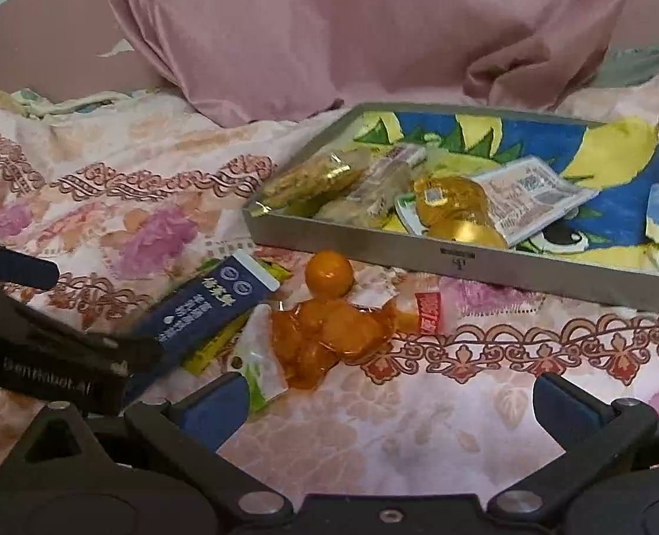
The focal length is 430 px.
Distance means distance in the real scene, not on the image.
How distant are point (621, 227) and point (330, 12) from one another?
571 mm

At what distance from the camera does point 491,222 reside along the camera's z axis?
0.324m

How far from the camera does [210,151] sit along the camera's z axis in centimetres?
50.5

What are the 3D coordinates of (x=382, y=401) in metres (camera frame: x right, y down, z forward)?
(0.028, 0.073, 0.232)

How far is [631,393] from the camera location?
19.9 centimetres

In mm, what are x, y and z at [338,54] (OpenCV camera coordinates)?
(7, -362, 689)

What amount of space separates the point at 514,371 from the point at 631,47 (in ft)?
2.455

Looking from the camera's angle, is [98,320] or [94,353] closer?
[94,353]

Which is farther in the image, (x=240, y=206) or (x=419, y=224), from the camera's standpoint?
(x=240, y=206)

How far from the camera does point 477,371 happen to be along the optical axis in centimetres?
23.8

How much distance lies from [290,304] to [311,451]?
0.395ft

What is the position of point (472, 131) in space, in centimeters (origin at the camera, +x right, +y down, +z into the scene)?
(15.8, -15.5, 46.2)

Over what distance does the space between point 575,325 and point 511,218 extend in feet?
0.382

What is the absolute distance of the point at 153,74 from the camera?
800 mm

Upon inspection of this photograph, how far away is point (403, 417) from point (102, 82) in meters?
0.958

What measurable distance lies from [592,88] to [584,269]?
0.493m

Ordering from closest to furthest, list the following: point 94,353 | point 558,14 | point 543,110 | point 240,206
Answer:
point 94,353 → point 240,206 → point 558,14 → point 543,110

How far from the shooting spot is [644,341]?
21.8 cm

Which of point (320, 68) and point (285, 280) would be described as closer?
point (285, 280)

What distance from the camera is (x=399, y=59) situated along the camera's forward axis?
66.0 centimetres

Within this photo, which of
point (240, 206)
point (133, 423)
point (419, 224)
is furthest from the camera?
point (240, 206)

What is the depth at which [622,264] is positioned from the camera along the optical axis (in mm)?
272

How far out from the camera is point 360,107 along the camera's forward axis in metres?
0.514
